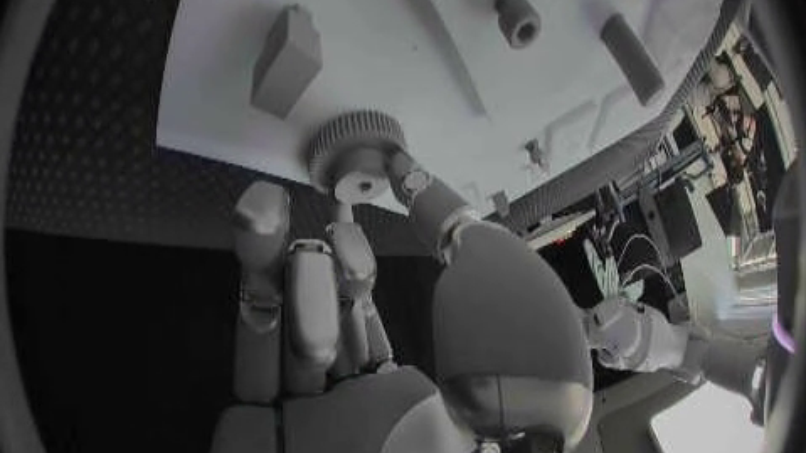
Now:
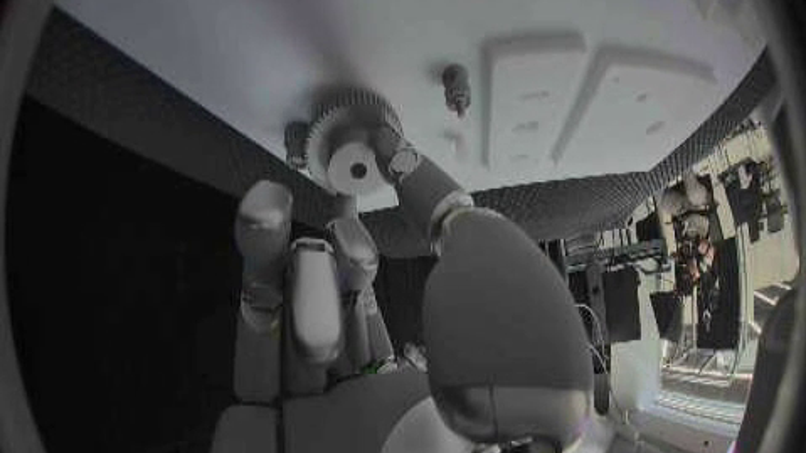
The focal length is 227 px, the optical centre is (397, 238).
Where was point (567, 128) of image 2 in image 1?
[593, 133]
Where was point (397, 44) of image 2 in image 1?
[505, 143]
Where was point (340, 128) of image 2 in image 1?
moved
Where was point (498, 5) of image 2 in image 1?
[554, 110]
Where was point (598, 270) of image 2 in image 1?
[649, 194]
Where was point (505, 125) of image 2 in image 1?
[558, 151]
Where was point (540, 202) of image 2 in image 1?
[584, 171]
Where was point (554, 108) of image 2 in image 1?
[584, 131]
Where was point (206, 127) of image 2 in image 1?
[369, 217]
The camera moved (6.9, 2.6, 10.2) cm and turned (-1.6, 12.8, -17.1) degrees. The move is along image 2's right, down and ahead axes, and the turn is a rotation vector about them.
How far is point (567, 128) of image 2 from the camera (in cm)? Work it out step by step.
Match in image 1: (593, 133)
Lens distortion: too large to triangulate
Depth ≈ 13.1 cm
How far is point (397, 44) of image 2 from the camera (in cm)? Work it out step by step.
Match in image 1: (505, 143)
Lens distortion: too large to triangulate
Depth ≈ 9.2 cm
